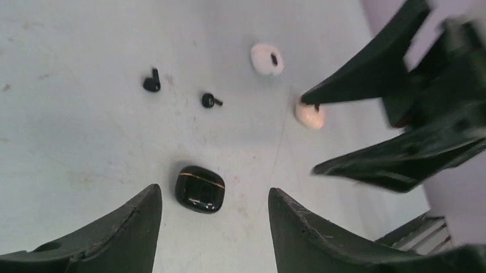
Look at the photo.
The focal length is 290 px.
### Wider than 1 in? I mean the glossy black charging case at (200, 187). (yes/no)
Yes

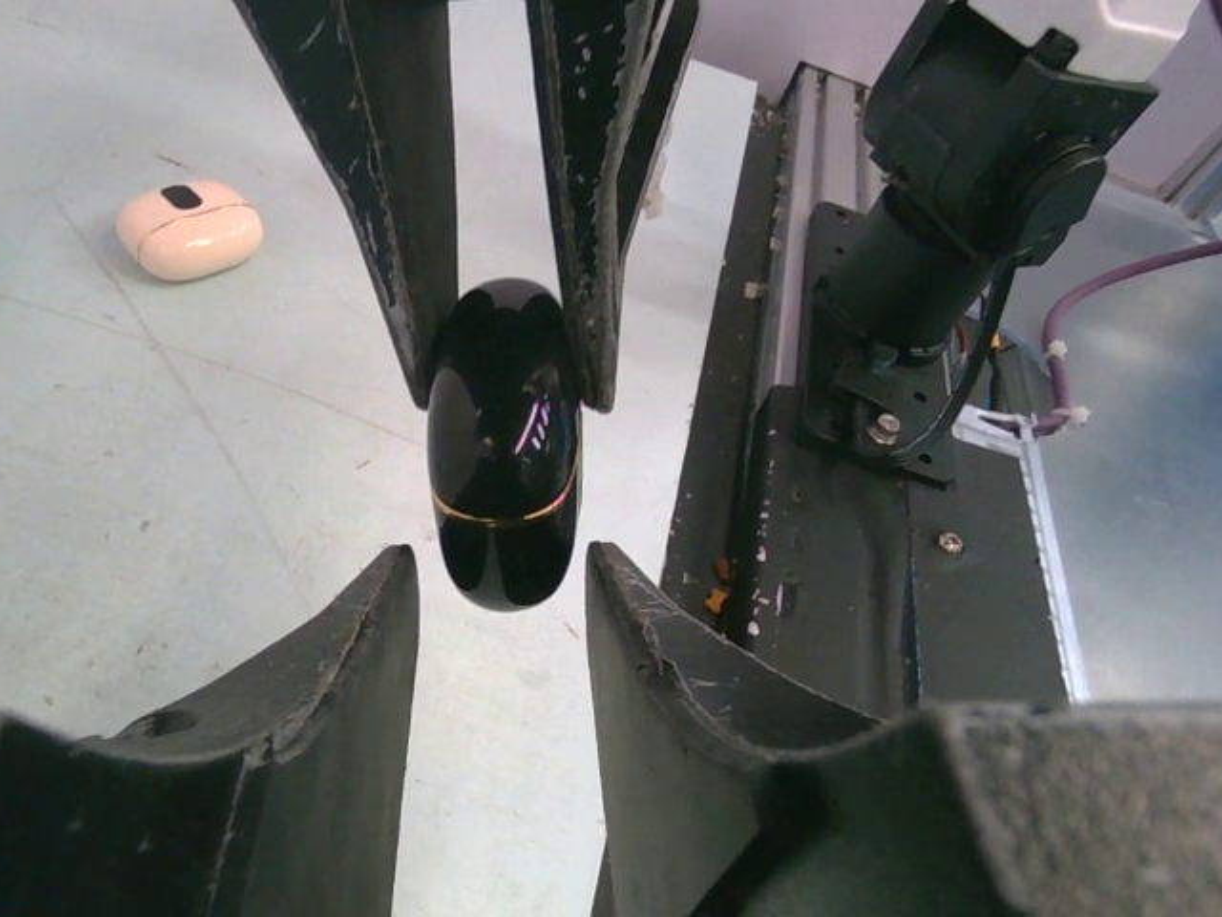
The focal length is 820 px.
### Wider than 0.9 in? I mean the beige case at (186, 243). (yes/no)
Yes

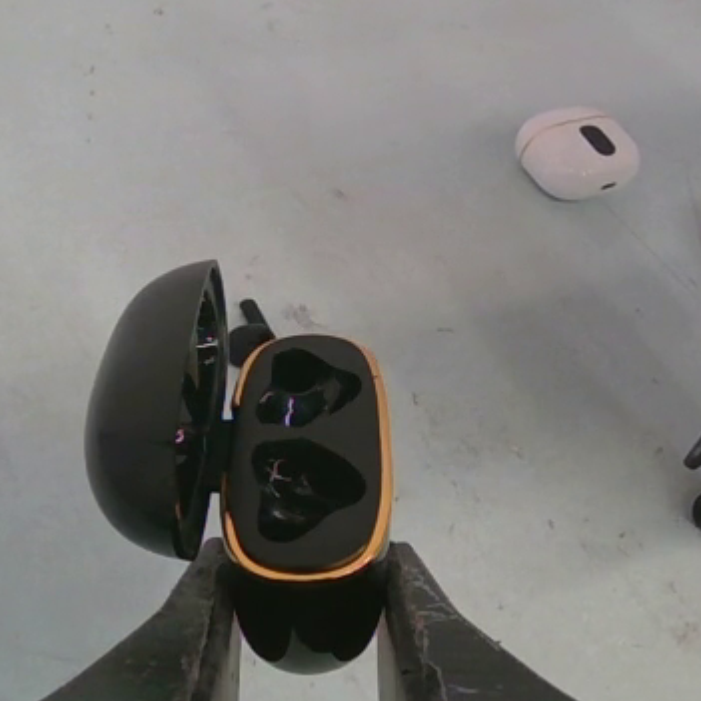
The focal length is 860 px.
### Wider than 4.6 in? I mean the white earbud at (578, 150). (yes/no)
No

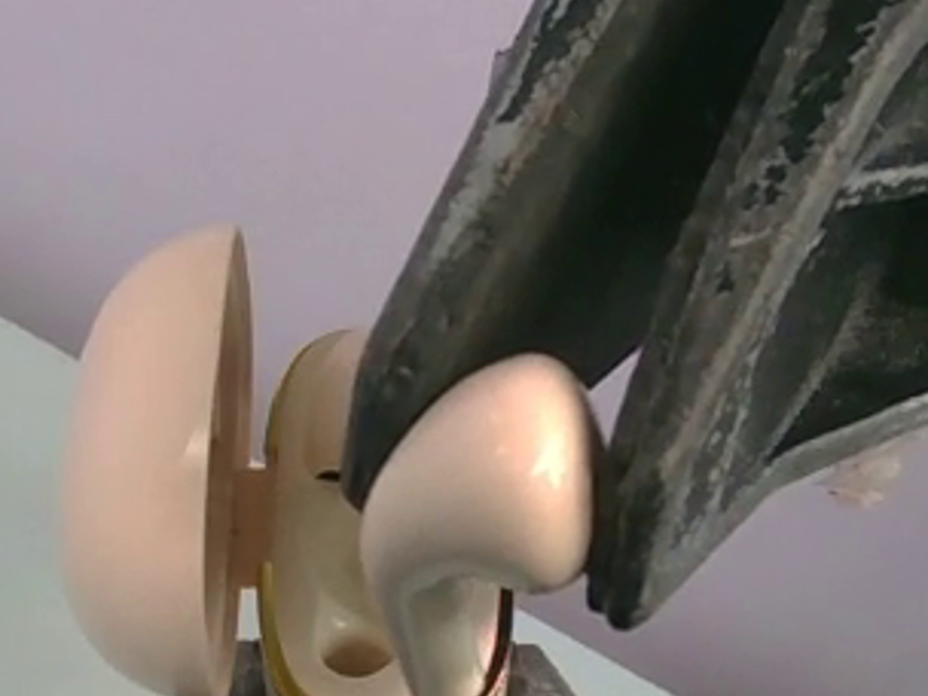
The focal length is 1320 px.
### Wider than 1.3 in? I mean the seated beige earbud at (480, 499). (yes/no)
No

